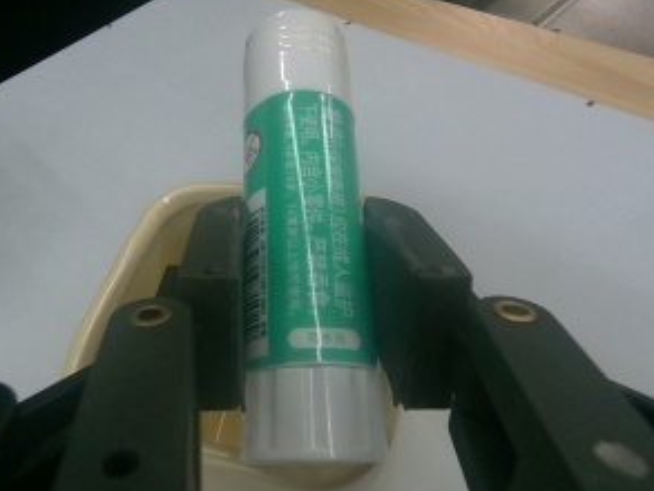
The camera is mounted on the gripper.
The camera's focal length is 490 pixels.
For this photo, is point 467,155 or point 175,103 closer to the camera?
point 467,155
Checking: how far is point 556,246 from my camera right now (cm)? Digits only.
26.4
Which is at less depth: point 208,41 or point 126,5?
point 208,41
